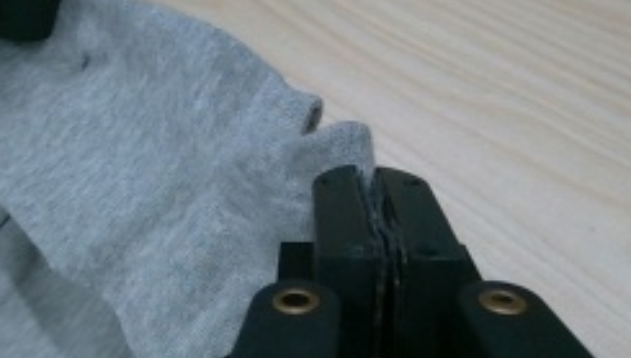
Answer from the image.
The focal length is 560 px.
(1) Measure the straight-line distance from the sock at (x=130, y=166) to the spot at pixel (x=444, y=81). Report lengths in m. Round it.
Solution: 0.12 m
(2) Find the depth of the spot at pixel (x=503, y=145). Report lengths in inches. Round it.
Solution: 8 in
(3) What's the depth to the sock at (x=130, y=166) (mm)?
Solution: 162 mm
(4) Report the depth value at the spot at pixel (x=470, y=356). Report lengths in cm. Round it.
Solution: 7 cm
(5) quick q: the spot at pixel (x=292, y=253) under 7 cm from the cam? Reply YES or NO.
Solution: NO
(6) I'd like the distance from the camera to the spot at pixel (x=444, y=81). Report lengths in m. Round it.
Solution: 0.22 m
